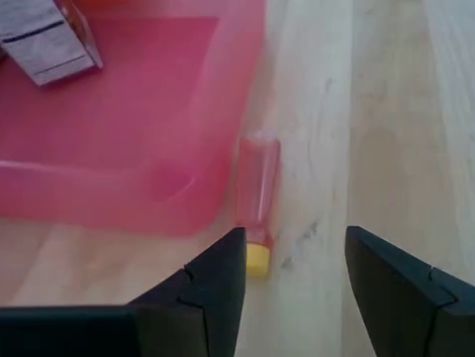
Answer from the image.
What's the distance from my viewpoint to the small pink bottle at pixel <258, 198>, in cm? 15.0 cm.
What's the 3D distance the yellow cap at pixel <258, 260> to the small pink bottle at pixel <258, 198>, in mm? 30 mm.
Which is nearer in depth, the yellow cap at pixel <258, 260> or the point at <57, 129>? The yellow cap at pixel <258, 260>.
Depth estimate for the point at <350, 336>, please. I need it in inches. 4.6 in.
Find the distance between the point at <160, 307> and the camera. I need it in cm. 4.3 cm.
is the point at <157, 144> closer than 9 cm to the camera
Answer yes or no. No.
